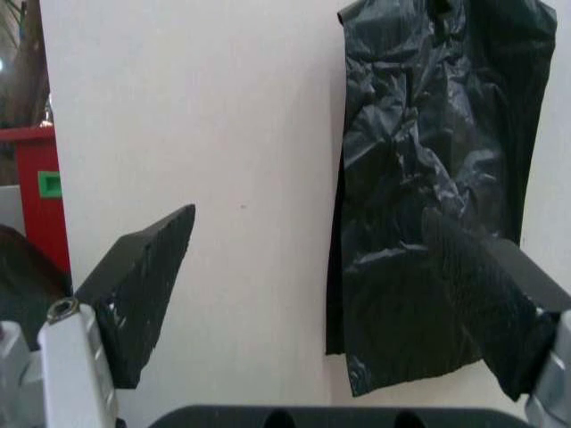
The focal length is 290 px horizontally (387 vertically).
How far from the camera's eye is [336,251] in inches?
17.15

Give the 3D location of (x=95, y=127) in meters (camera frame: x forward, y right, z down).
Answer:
(0.433, -0.287, -0.101)

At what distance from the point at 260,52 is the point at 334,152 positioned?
0.16m

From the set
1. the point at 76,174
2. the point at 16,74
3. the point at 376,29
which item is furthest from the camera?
the point at 16,74

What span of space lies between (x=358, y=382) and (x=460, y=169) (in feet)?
0.92

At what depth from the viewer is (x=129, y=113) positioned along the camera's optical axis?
43.4 centimetres

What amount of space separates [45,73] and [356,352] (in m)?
0.86

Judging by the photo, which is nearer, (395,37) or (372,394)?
(395,37)

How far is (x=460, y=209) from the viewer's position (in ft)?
1.40

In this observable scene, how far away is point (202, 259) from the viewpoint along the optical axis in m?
0.47

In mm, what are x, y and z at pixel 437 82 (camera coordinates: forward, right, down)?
(405, 217, -143)

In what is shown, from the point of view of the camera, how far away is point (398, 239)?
1.337 feet

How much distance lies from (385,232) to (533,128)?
265mm

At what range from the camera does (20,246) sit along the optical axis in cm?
46.4

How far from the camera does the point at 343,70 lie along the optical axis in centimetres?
44.7

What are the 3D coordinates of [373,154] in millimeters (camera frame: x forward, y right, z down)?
(384, 119, -62)

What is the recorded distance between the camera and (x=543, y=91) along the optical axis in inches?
16.56

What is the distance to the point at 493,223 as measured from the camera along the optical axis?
1.518ft

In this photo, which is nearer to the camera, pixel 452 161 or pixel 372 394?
pixel 452 161

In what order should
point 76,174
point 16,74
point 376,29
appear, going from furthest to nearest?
1. point 16,74
2. point 76,174
3. point 376,29

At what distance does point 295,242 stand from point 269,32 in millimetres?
249

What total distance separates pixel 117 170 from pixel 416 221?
451 mm
